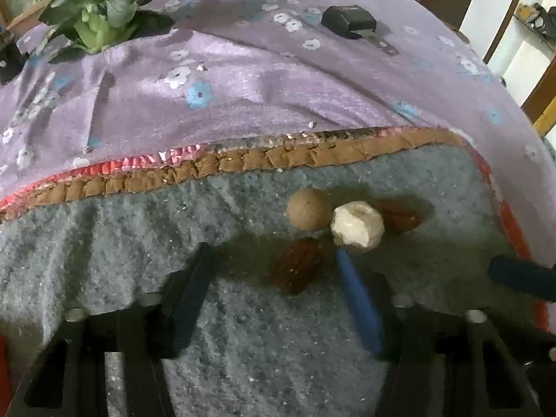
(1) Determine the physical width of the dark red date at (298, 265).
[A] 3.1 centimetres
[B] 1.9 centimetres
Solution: B
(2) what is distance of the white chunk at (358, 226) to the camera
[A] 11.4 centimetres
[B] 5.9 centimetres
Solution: A
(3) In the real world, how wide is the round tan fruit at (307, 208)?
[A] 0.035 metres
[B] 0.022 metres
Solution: B
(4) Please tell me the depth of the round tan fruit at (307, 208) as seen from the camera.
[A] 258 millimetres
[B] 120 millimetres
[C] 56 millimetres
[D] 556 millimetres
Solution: B
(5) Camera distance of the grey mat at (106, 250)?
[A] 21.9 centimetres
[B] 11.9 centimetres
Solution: B
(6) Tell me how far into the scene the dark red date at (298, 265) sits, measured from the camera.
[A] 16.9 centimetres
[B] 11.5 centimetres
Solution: B
